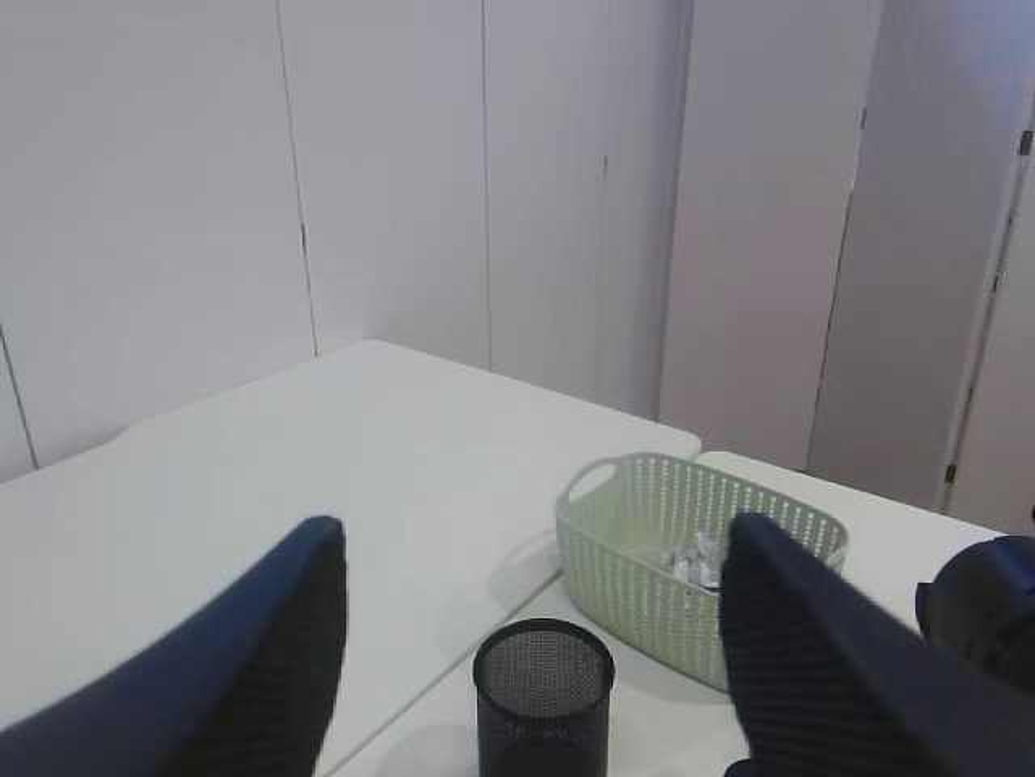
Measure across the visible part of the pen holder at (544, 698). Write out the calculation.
Physical size ~ 7.9 cm
Edges: (477, 697), (610, 697)
Size in the image = 610 - 477 = 133 px
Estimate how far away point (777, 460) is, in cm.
216.9
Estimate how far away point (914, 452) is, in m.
1.892
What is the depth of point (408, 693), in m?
0.636
